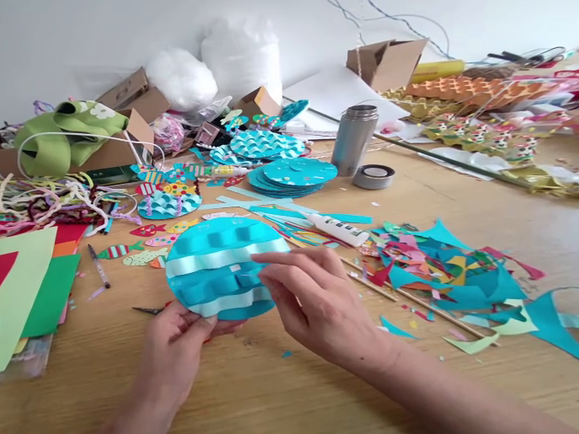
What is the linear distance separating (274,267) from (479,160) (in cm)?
64.5

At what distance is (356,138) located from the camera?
0.580 m

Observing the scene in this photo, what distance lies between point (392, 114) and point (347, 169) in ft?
1.275

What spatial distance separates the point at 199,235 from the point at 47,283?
29.9 cm

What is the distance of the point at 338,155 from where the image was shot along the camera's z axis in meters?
0.614

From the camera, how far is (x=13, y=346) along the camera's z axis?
0.254 m

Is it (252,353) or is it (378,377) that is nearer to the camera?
(378,377)

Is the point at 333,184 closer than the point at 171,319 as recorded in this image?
No

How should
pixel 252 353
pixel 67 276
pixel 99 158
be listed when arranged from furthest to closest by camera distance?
pixel 99 158 > pixel 67 276 > pixel 252 353

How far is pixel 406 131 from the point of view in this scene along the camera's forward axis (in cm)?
86.3

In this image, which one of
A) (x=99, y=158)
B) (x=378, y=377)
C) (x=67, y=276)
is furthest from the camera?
(x=99, y=158)

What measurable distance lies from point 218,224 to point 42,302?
0.312 metres

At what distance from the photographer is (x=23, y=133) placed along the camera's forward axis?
33.4cm

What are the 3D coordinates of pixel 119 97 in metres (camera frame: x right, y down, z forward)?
(-0.561, -0.540, 0.747)

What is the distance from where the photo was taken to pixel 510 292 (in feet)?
1.306

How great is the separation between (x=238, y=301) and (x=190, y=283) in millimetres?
57

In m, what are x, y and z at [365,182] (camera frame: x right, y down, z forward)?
(0.141, -0.093, 0.599)

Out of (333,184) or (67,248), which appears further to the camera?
(333,184)

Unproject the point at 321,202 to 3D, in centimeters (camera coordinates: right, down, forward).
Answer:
(5.5, -3.7, 55.9)

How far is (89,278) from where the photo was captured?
356 millimetres

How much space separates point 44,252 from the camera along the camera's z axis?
14.41 inches

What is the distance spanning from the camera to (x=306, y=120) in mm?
837

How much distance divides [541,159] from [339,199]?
0.434 meters
